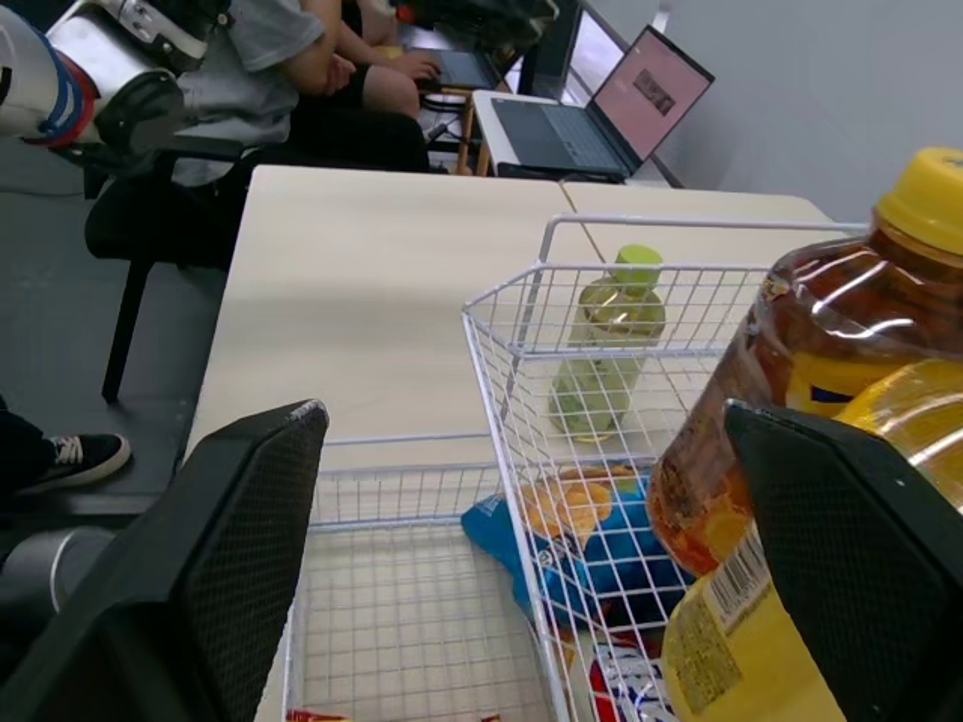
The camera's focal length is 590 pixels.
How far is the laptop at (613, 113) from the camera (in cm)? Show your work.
Actual size ~ 36.1 cm
Edges: (520, 158), (704, 70)
Size in the image = sqrt((704 - 520)**2 + (158 - 70)**2) = 204 px
Distance from the camera = focal length * actual size / size in the image = 590 * 36.1 / 204 = 104.4 cm
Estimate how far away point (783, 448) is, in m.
0.087
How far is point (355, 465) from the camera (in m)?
0.415
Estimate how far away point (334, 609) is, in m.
0.340
